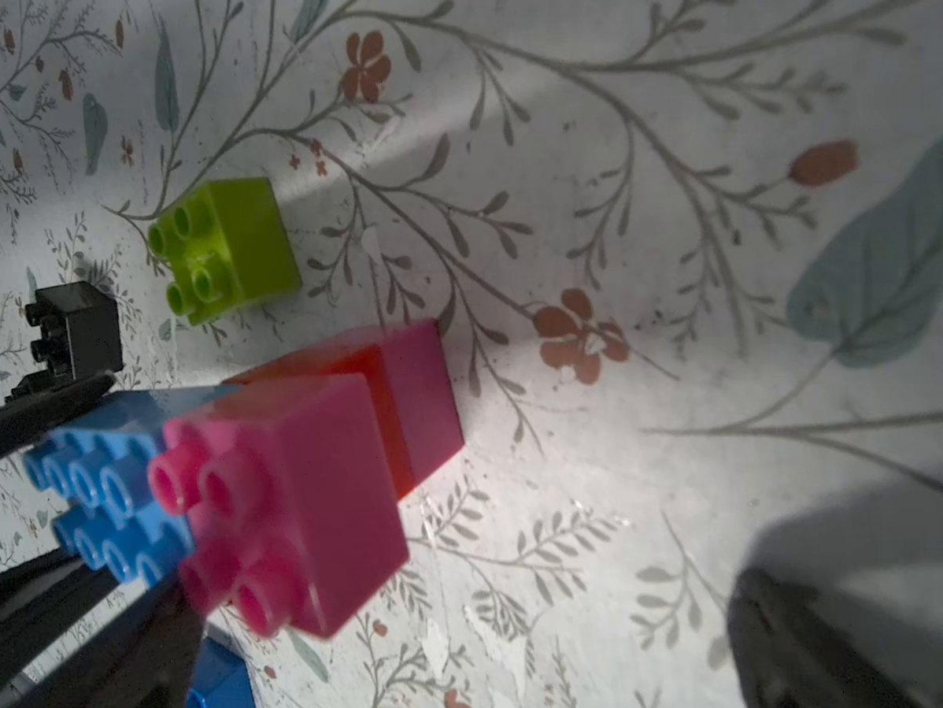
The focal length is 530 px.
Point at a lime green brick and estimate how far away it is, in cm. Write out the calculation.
Location: (220, 242)
Edges: (168, 264), (282, 226)
Apparent size = sqrt((282 - 168)**2 + (264 - 226)**2) = 120 px
Actual size ~ 3.4 cm
Depth = focal length * actual size / apparent size = 530 * 3.4 / 120 = 15.0 cm
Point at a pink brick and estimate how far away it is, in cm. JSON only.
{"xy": [272, 472], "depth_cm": 7.6}
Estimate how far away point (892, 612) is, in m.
0.09
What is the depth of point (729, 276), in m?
0.09
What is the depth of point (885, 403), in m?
0.08
